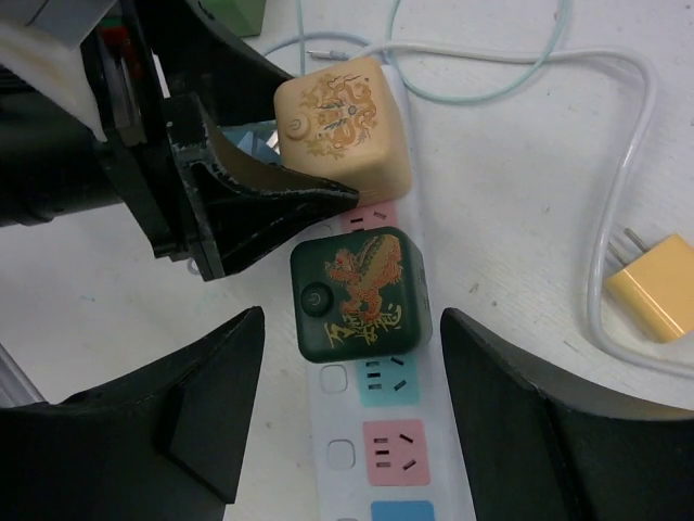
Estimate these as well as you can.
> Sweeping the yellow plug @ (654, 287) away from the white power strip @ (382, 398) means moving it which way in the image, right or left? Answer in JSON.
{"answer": "right"}
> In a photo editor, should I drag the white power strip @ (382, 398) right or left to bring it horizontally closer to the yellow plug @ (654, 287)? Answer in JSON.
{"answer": "right"}
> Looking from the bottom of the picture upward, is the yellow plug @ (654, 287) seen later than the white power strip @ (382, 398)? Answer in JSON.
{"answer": "yes"}
